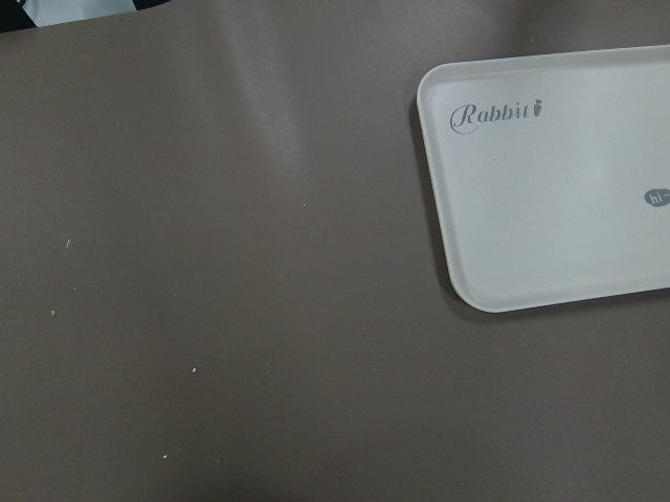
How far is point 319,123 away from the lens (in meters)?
0.421

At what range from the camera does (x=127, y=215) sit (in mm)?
393

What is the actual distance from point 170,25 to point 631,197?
0.433 metres

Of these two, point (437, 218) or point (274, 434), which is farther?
point (437, 218)

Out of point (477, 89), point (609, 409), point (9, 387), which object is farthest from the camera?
point (477, 89)

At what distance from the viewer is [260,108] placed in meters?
0.420

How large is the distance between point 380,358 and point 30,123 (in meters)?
0.346

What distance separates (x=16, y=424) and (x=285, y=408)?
0.645ft

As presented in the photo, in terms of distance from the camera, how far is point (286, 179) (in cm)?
40.8

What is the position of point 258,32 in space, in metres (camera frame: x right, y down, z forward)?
(-0.069, -0.198, 0.435)

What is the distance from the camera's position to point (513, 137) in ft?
1.408

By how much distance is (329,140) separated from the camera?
41.8 centimetres

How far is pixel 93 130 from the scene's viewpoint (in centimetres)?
40.6

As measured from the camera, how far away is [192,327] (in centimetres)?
37.7

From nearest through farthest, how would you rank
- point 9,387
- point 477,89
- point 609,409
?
point 9,387, point 609,409, point 477,89

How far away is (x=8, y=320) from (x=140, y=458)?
0.480 feet

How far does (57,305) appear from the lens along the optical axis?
0.374 meters

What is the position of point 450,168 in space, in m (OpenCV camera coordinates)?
(0.099, -0.073, 0.419)

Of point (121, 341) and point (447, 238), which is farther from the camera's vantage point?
point (447, 238)

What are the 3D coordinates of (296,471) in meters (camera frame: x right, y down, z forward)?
(-0.029, 0.161, 0.361)

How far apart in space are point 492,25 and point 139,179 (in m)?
0.347

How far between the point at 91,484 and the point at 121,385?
0.071 m

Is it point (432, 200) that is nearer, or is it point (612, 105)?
point (432, 200)
